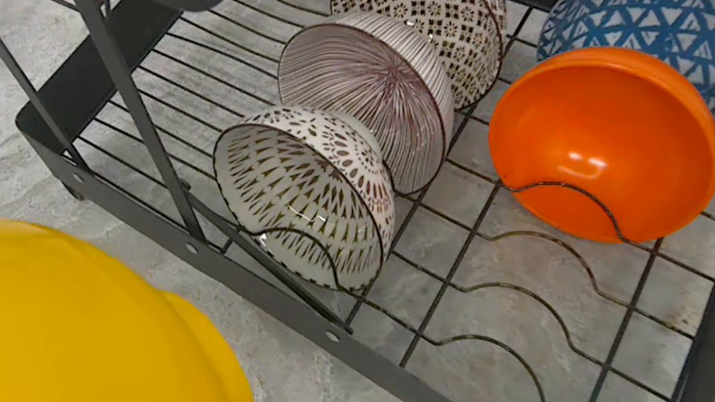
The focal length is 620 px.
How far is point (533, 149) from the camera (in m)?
0.362
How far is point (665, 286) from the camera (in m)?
0.347
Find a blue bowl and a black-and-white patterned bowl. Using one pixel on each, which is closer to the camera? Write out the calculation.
Blue bowl: at (666, 5), depth ≈ 32.3 cm
Black-and-white patterned bowl: at (361, 67), depth ≈ 40.0 cm
Depths: 32.3 < 40.0
Closer to the camera: blue bowl
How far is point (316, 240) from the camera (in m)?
0.379
